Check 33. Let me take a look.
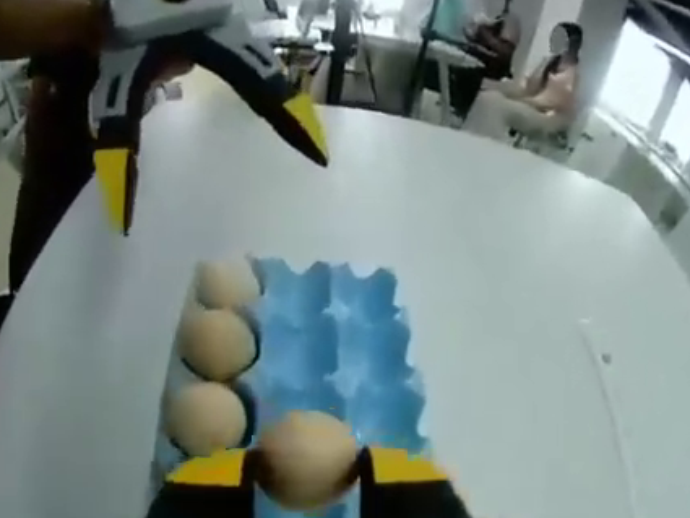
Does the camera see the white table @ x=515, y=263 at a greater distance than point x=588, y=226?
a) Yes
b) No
b)

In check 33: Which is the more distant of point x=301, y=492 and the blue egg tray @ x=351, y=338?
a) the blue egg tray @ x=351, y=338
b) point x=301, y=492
a)

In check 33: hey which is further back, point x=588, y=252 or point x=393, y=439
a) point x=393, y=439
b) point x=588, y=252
b)

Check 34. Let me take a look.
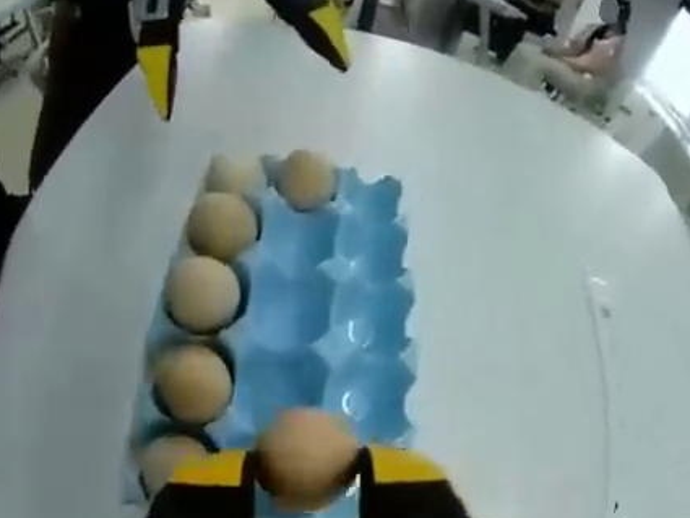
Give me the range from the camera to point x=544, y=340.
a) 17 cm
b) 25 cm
b)

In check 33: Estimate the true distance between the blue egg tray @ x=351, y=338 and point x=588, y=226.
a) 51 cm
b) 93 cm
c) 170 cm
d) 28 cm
a)

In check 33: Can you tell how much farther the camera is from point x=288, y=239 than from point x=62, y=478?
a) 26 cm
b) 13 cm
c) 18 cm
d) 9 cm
c)

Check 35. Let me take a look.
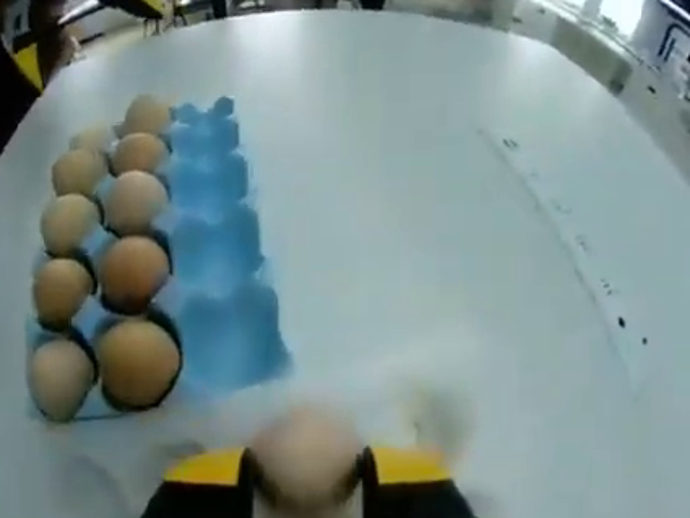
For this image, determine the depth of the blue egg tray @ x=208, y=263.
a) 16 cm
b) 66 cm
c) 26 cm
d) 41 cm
a)

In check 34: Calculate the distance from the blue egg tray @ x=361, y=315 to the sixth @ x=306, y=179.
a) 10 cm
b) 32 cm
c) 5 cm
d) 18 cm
a)

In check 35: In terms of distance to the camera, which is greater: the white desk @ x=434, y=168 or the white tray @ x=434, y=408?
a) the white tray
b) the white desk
b)

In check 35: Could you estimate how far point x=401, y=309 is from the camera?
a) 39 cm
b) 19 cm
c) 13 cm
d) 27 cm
b)

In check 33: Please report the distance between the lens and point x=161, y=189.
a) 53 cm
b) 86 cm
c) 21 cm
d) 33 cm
d)

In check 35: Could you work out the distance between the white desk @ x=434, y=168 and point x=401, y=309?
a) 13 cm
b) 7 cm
a)

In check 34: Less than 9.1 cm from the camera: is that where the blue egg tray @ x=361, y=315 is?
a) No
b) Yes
a)

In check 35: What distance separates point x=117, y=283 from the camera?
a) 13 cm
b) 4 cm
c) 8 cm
a)

